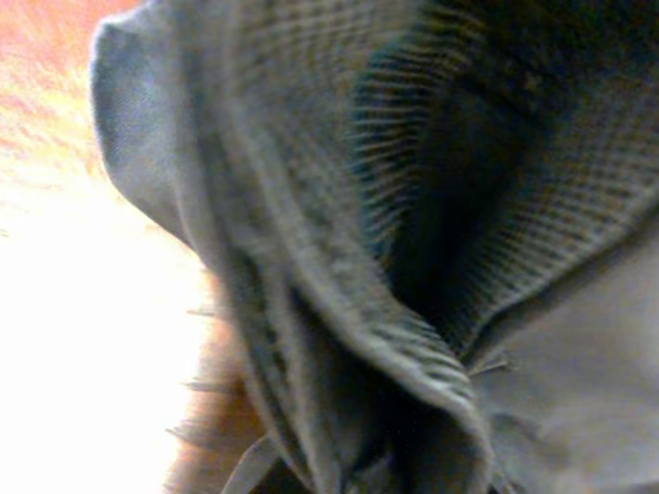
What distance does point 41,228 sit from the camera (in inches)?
5.28

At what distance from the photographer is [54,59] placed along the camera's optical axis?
12.9 cm

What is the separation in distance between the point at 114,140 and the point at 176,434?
9.5cm

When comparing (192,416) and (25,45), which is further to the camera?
(192,416)

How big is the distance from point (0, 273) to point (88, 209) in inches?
1.14

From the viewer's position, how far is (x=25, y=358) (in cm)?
13.7

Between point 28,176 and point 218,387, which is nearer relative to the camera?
point 28,176

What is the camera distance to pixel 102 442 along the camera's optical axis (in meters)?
0.15

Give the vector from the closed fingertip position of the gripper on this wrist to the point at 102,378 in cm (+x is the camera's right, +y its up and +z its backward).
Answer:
(-7.8, -0.6, -4.9)

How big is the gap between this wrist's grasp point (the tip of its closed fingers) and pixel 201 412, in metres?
0.08

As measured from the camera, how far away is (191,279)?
0.482 ft

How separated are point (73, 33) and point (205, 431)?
128mm

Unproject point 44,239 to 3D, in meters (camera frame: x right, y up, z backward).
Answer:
(-0.081, 0.002, -0.135)

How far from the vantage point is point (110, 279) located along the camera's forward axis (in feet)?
0.46

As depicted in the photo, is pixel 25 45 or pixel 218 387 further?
pixel 218 387

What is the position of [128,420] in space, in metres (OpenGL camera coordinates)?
(-0.064, -0.055, -0.148)

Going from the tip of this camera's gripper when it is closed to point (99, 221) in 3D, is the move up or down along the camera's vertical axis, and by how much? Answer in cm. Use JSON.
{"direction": "up", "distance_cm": 4.2}

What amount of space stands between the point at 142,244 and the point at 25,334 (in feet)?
0.13

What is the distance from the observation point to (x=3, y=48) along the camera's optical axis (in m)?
0.13

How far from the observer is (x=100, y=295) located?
0.14m

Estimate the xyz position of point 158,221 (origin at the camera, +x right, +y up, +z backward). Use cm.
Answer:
(-5.2, 0.8, -14.1)

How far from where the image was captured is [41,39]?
128 millimetres

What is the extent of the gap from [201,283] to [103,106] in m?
0.06
